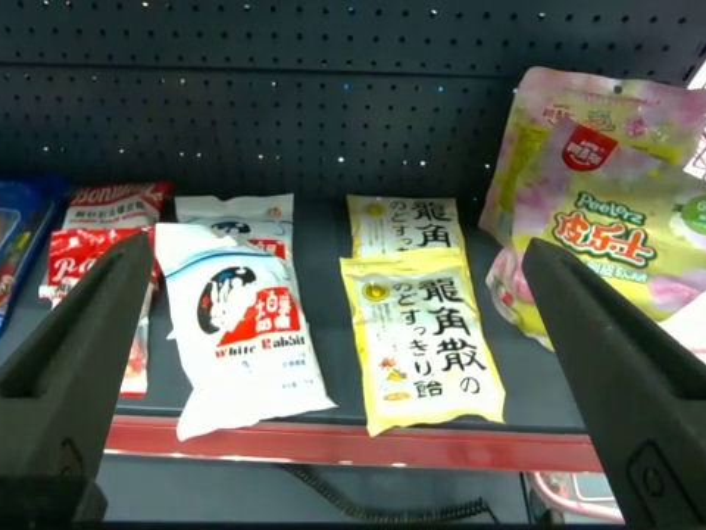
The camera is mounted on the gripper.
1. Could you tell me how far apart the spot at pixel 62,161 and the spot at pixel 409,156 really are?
About 14.6 in
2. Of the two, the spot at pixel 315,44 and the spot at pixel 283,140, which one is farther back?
The spot at pixel 283,140
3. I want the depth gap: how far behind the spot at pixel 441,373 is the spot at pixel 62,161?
About 3.9 in
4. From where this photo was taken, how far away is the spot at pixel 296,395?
About 14.5 in
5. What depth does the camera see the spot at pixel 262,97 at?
About 17.4 in
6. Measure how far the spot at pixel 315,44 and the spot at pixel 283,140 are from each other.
About 4.0 in
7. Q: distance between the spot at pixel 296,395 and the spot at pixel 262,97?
About 10.6 in
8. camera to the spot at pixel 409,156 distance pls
About 19.5 in
